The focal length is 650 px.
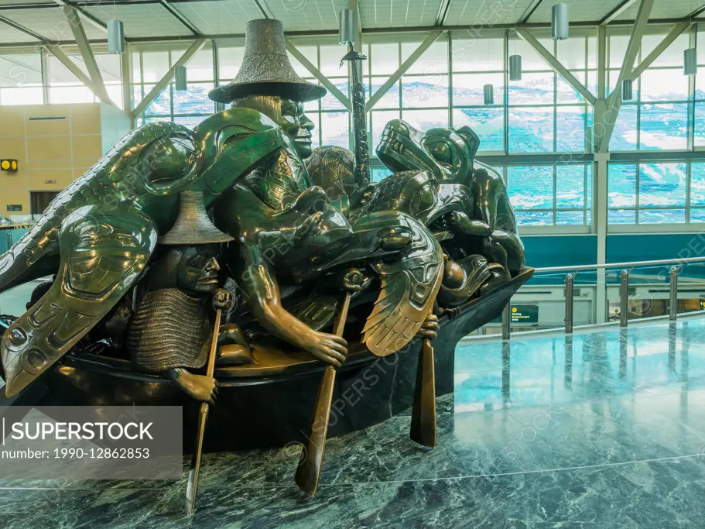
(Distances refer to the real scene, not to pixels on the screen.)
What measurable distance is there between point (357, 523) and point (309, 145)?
215 cm

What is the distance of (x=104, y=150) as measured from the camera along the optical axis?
15184mm

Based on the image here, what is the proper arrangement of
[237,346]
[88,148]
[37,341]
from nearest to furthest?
[37,341] → [237,346] → [88,148]

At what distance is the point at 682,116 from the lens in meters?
17.3

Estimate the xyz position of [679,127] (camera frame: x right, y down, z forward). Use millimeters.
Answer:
(8724, -3651, 17380)

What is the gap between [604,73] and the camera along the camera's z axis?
663 inches

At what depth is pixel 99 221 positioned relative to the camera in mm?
2415

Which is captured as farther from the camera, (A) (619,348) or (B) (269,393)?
(A) (619,348)

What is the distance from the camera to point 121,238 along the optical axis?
239cm

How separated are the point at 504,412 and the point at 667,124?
1620cm

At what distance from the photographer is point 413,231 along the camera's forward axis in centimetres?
297

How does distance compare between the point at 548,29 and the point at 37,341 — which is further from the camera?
the point at 548,29

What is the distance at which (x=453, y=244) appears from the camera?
3903 mm

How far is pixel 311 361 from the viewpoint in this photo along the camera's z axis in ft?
9.23

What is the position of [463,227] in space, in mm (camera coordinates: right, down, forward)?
(626, -209, 3664)

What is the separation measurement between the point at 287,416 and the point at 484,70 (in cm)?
1609

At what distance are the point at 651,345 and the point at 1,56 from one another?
1825cm

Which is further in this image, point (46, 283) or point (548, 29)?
point (548, 29)

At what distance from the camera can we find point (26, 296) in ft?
18.8

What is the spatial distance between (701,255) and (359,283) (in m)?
17.2

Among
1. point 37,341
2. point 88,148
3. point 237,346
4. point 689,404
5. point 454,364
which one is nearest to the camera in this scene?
point 37,341

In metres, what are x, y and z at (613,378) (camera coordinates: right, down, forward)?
(1.81, 0.79, 4.53)

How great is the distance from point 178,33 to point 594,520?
55.9 ft
